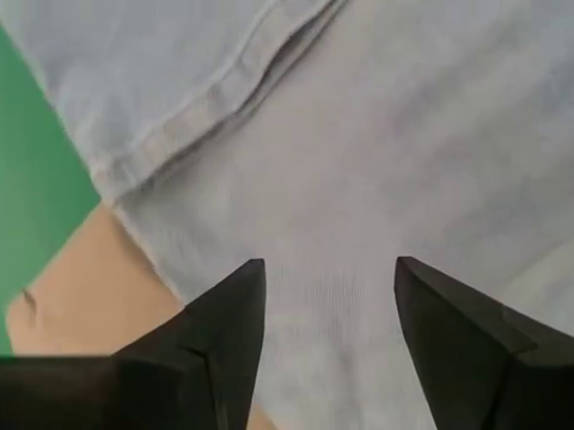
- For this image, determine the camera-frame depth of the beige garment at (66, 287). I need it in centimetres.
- 20.1 cm
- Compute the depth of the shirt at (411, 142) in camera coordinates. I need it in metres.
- 0.169 m
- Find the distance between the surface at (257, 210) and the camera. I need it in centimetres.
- 18.4 cm
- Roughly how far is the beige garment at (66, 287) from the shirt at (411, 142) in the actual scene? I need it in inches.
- 7.3 in
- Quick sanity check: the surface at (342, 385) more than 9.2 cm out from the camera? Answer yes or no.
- yes
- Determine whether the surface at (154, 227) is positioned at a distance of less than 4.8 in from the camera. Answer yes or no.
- no
